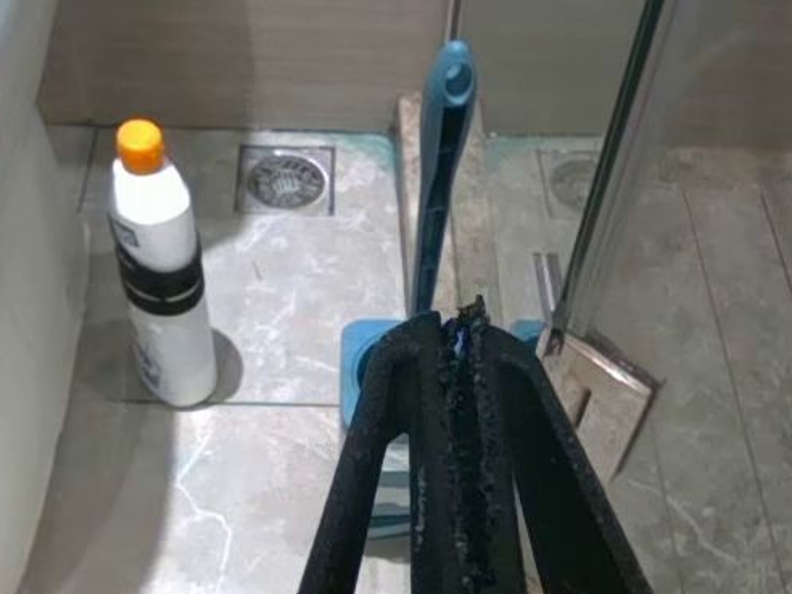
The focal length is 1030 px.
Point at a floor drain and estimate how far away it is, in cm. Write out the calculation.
Location: (284, 171)
Endpoints: (241, 178), (331, 180)
Apparent size = sqrt((331 - 241)**2 + (180 - 178)**2) = 90 px
Real size ~ 9.4 cm
Depth = focal length * real size / apparent size = 1030 * 9.4 / 90 = 107.6 cm
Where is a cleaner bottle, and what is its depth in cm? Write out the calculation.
Location: (155, 203)
Endpoints: (119, 270), (200, 256)
Apparent size = sqrt((200 - 119)**2 + (270 - 256)**2) = 82 px
Real size ~ 6.1 cm
Depth = focal length * real size / apparent size = 1030 * 6.1 / 82 = 76.6 cm
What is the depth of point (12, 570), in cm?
76.2
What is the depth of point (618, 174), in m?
0.46
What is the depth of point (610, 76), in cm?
45.4
